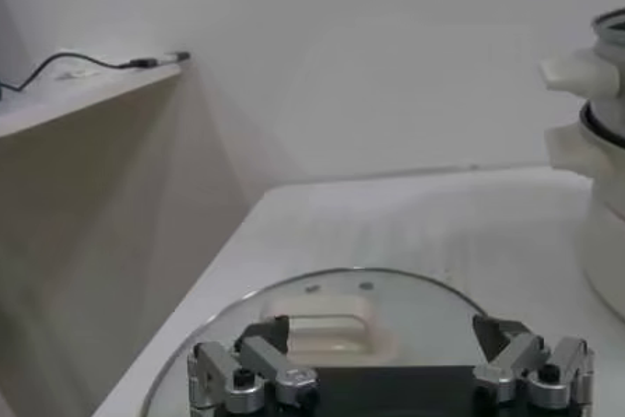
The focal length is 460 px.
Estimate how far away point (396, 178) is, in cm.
70.1
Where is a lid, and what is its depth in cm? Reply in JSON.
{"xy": [374, 318], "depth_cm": 32.9}
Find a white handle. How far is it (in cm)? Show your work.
Location: (575, 157)
Endpoints: (550, 159), (599, 148)
Size in the image = sqrt((599 - 550)^2 + (159 - 148)^2) = 50 px
True size: about 3.7 cm
Depth = focal length * true size / size in the image = 460 * 3.7 / 50 = 34.0 cm
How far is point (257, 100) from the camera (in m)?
0.70
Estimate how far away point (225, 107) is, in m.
0.71
